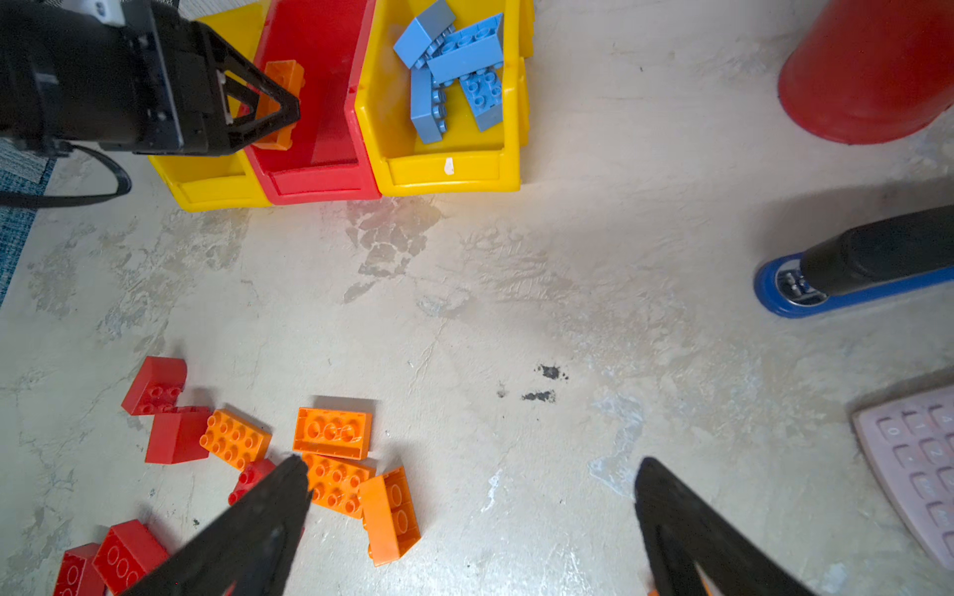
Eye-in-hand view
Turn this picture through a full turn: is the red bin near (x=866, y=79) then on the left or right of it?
right

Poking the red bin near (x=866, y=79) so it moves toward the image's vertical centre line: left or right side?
right

